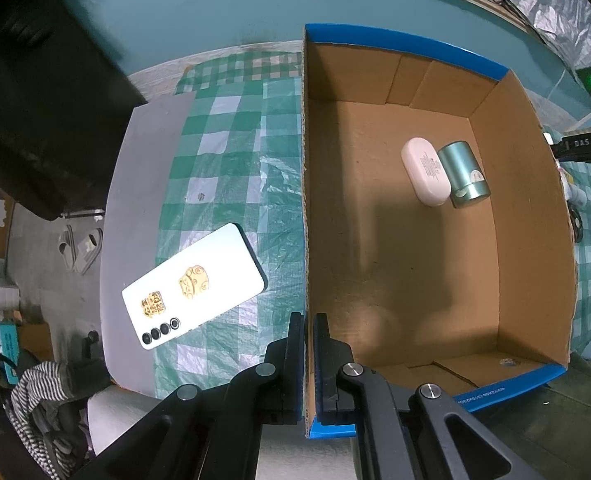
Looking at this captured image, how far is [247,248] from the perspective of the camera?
0.789 feet

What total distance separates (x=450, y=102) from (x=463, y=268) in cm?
20.4

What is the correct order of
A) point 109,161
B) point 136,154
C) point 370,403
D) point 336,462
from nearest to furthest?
point 370,403 < point 136,154 < point 336,462 < point 109,161

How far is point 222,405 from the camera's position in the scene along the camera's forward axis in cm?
5.9

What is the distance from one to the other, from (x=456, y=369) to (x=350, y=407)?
18.5 centimetres

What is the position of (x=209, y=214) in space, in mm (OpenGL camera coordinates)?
(-90, 27, -253)

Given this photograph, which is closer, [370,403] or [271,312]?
[370,403]

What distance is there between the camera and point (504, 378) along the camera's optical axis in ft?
0.426

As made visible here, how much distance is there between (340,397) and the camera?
6.8cm

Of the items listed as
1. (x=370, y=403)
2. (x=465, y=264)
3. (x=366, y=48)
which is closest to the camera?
(x=370, y=403)

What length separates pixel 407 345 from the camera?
0.704 ft

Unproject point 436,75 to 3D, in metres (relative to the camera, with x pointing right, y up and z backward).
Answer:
(0.149, 0.181, -0.199)

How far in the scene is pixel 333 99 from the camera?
267 mm

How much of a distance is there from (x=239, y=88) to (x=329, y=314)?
295 mm

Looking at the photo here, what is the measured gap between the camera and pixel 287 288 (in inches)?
9.25

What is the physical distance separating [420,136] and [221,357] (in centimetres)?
32.7

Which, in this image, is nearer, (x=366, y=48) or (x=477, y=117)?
(x=366, y=48)

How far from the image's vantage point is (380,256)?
23.3 cm

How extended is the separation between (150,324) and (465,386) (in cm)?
30.4

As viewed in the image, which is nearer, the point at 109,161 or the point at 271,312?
the point at 271,312

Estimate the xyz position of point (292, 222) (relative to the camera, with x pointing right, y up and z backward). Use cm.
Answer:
(-0.3, 1.7, -24.6)

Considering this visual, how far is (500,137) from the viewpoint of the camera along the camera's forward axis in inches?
7.79

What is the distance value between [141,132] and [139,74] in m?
0.792
